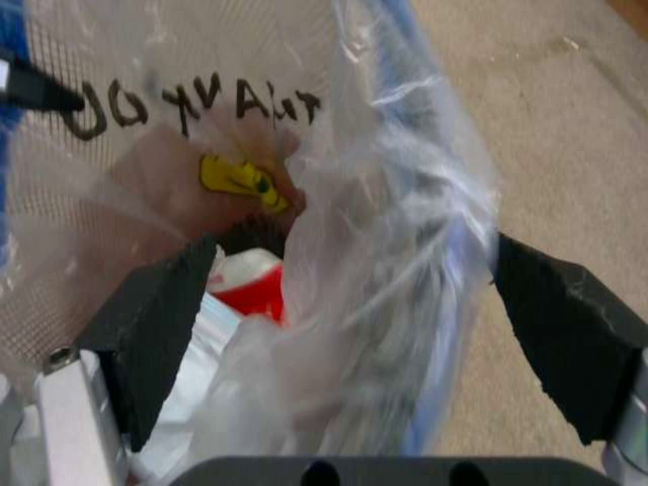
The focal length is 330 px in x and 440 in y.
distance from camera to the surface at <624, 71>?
85.0cm

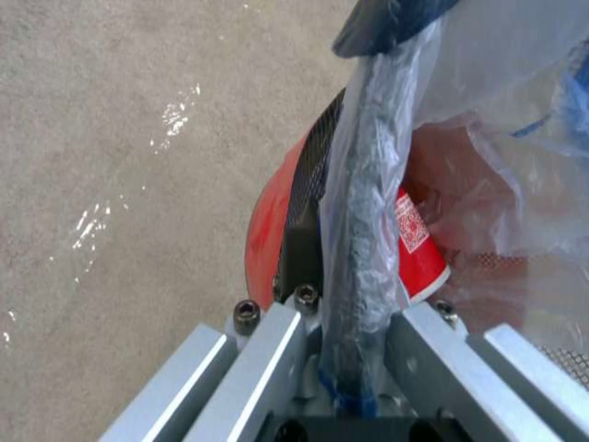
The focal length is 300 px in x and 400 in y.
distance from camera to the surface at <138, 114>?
45.2cm

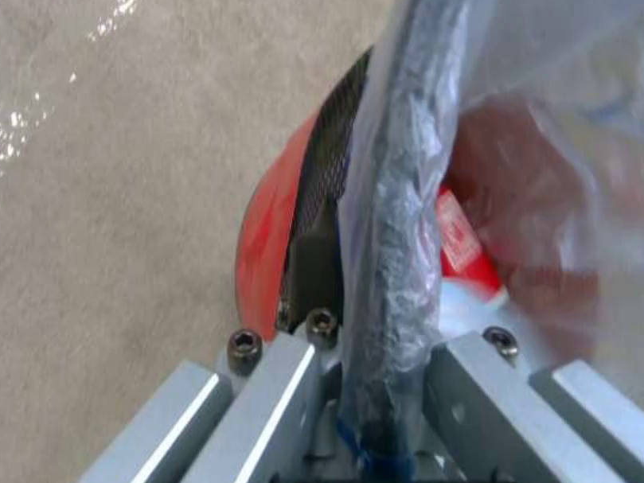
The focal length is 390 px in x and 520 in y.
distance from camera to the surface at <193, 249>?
39.6cm

